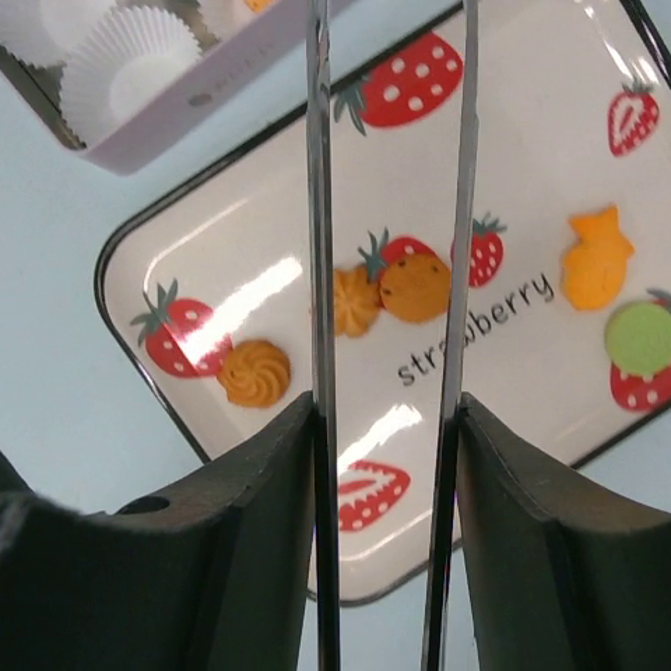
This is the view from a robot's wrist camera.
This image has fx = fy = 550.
### In a left-right flipped copy of this picture, which side would the green cookie near (640, 332) be on relative to the orange cookie near (255, 373), right or left?
left

### If one sentence says the green cookie near (640, 332) is not left of centre and another says the green cookie near (640, 332) is not right of centre, which sentence is wrong, the second or the first?
the second

### Laying a cloth over one half of the frame, right or left, which half leaves the part of the tray near (594, 126) covered?
right

### Turning the camera which way, left or right, would fail to move the tray near (594, 126) toward the centre of the frame?
left

